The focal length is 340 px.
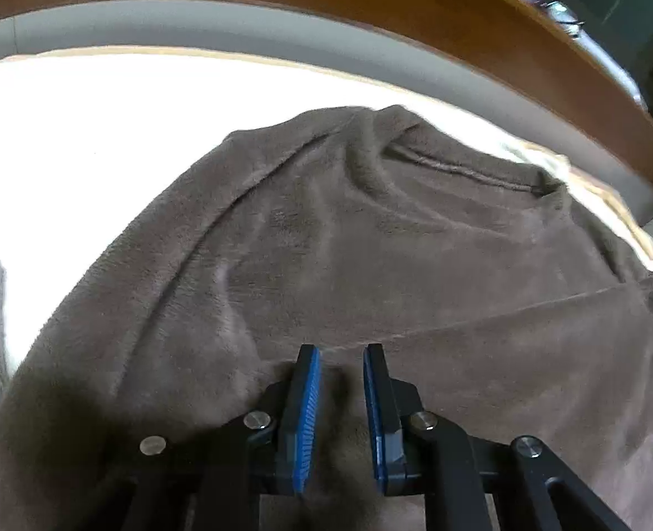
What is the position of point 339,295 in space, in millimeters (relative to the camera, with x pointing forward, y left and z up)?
(163, -6, -14)

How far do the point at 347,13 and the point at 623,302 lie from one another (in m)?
0.407

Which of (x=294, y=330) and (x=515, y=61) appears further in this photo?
(x=515, y=61)

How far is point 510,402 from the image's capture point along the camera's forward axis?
15.6 cm

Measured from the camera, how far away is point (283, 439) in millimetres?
74

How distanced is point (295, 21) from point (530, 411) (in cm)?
38.4

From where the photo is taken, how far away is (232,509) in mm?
51

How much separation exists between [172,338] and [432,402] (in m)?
0.118

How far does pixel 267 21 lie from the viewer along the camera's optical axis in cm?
28.2

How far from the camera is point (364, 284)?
0.171m

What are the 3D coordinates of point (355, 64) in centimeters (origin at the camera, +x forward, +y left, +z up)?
(33.4, -3.0, 22.3)

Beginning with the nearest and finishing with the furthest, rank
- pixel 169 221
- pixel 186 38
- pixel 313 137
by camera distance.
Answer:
pixel 169 221
pixel 313 137
pixel 186 38

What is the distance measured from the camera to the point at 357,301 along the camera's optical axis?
164mm

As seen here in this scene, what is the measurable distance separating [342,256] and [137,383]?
4.53 inches

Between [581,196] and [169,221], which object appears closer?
[169,221]

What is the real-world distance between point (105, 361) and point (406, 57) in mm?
388

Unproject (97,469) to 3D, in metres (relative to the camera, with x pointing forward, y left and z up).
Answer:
(0.081, 0.078, -0.069)

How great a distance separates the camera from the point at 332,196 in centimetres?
19.3

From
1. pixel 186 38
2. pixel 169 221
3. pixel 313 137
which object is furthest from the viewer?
pixel 186 38

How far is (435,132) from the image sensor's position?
0.823ft

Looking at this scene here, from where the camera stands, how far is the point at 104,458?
0.279 ft

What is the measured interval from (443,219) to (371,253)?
70mm

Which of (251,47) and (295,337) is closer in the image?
(295,337)
